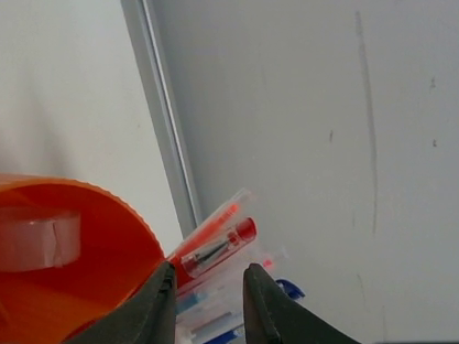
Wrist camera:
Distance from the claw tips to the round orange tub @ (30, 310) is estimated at 6.6 centimetres.
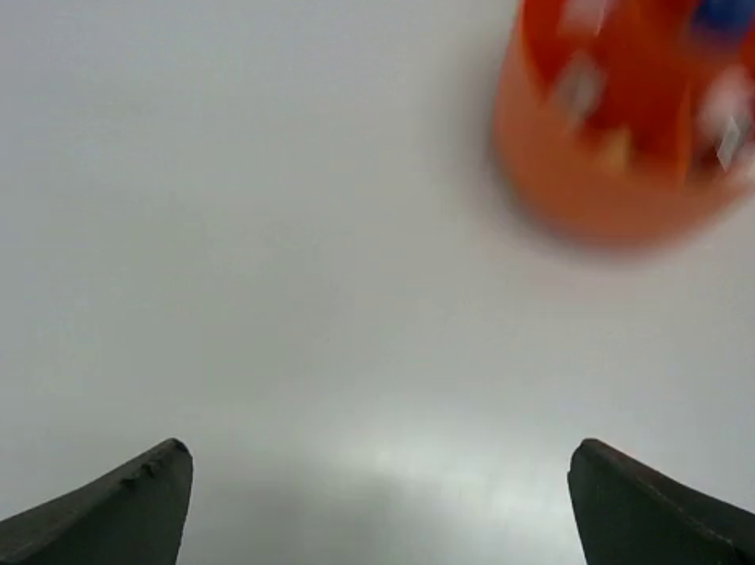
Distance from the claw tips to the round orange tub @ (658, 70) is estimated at 22.4 centimetres.
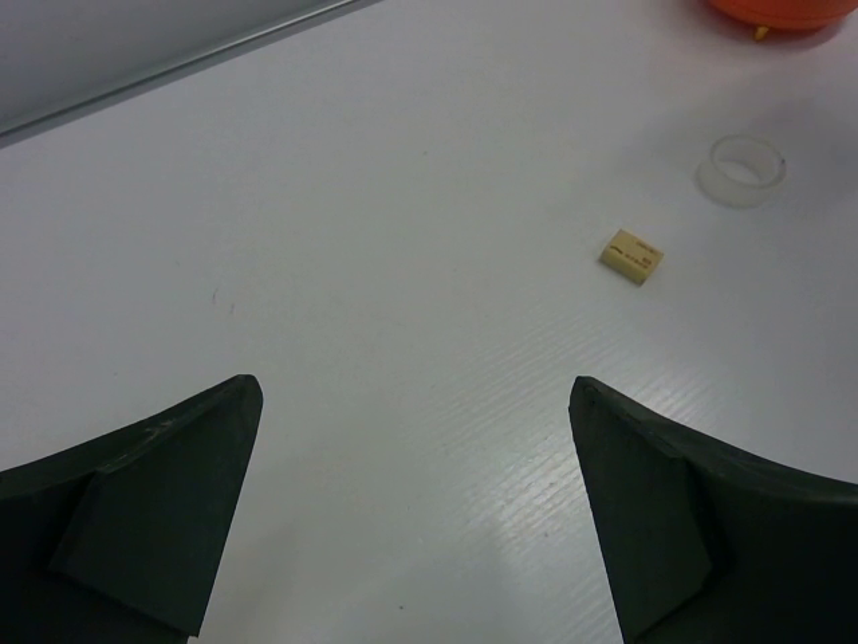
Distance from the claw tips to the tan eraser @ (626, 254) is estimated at 22.7 centimetres.
